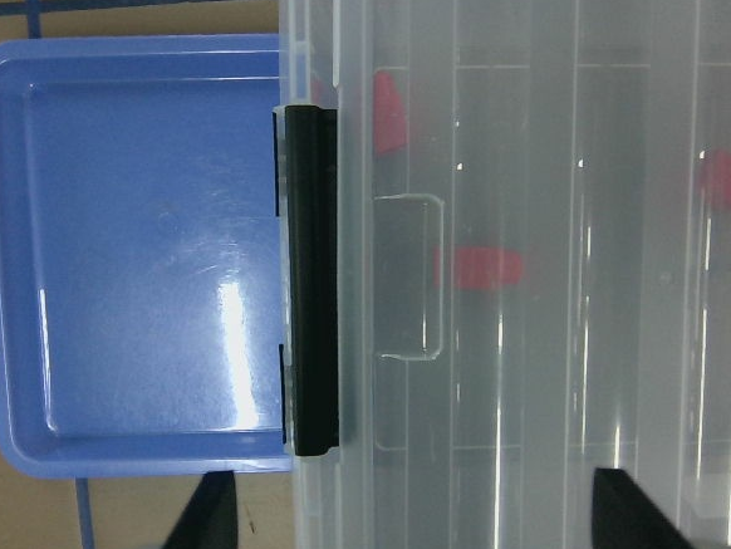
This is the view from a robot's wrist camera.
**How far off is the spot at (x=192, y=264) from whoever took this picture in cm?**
46.3 centimeters

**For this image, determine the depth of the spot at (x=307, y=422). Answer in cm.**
29.7 centimeters

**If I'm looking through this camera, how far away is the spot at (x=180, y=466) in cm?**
45.8 centimeters

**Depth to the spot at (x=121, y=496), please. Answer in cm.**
48.1 centimeters

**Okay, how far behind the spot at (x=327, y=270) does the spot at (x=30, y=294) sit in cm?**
16.2 centimeters

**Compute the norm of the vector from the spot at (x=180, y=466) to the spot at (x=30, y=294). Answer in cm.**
17.8 centimeters

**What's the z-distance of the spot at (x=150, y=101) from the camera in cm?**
45.1 centimeters

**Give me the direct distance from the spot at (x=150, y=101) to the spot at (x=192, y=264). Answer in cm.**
13.1 centimeters

